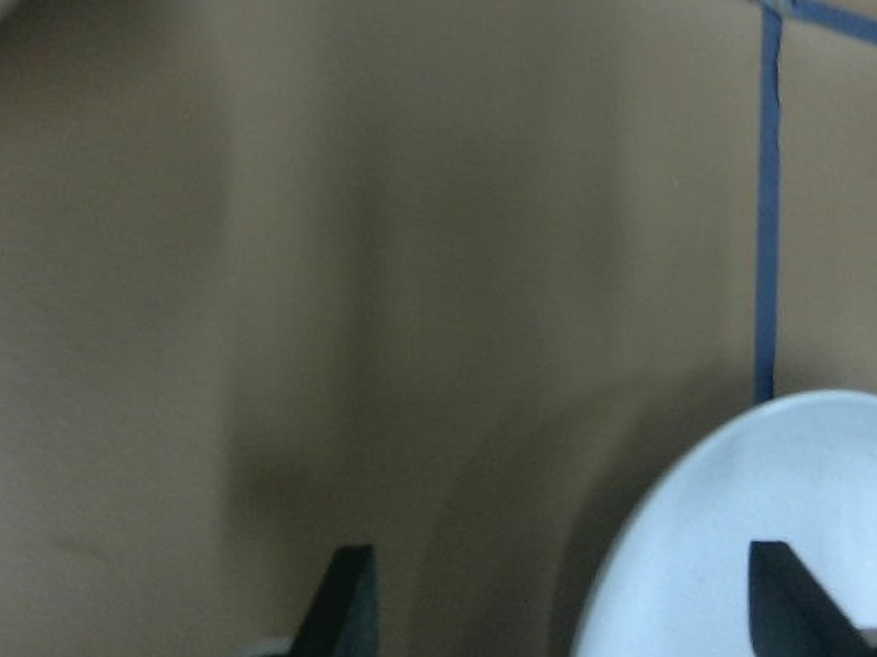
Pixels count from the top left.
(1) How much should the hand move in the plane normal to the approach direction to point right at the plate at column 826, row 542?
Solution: right 10.5 cm, down 4.4 cm
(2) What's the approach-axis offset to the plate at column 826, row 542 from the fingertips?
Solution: 11.3 cm
